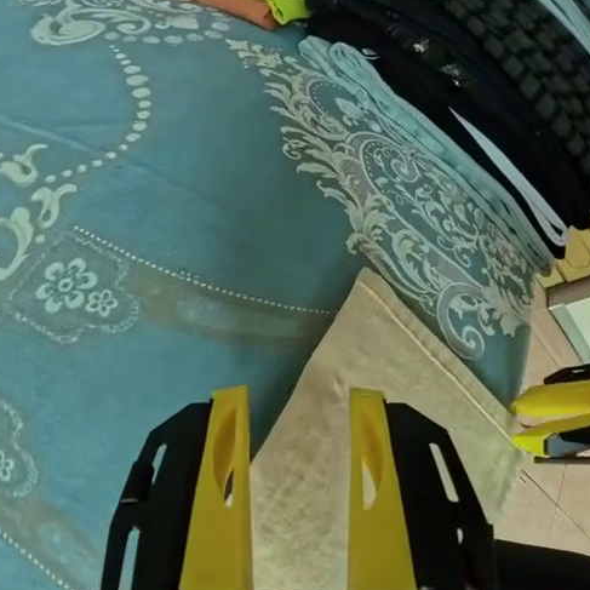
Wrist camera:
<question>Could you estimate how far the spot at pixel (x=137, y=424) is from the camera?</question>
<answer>17 centimeters.</answer>
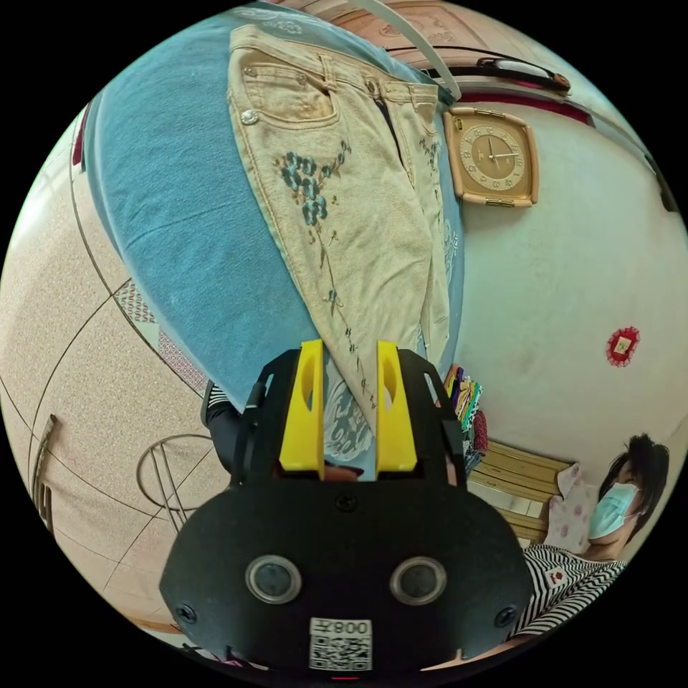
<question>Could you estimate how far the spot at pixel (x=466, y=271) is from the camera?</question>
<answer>83 centimeters.</answer>
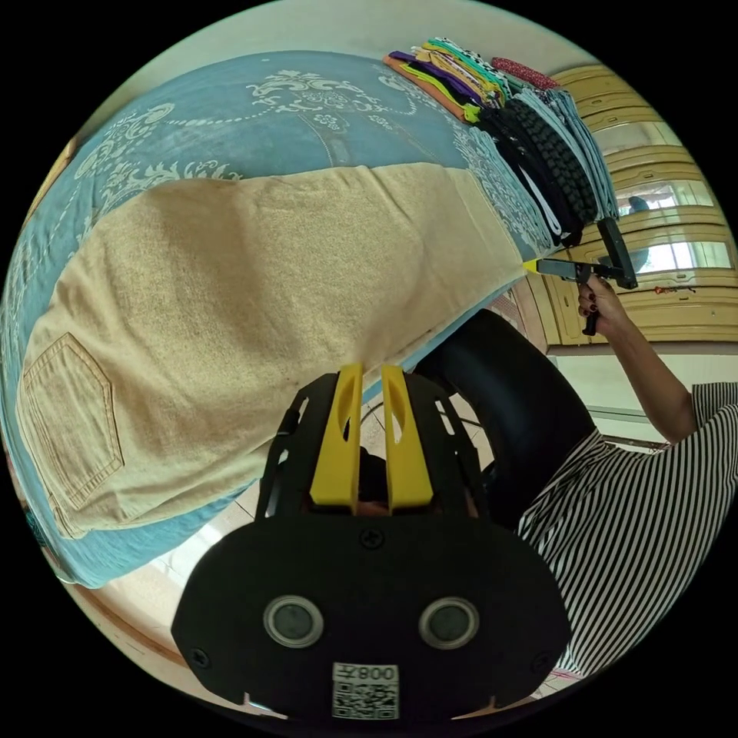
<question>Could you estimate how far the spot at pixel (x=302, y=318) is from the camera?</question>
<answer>14 centimeters.</answer>
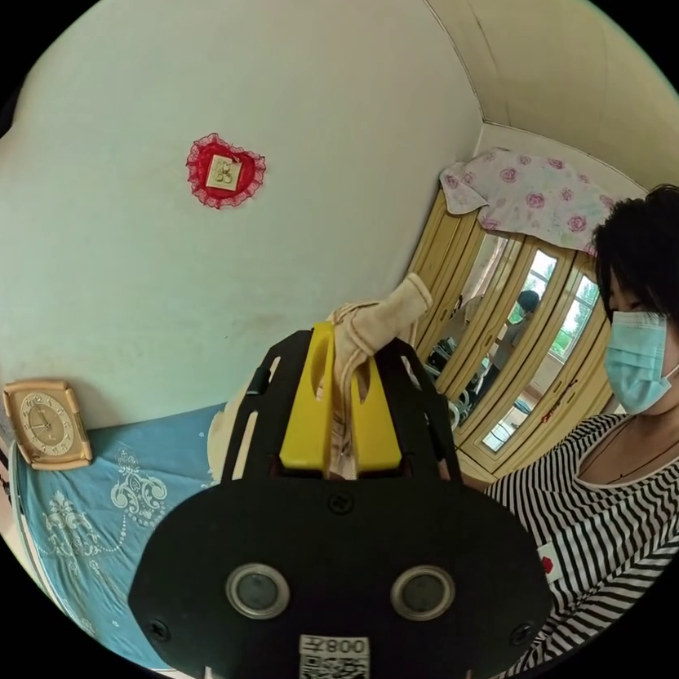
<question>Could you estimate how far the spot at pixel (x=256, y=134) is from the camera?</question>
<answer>64 centimeters.</answer>
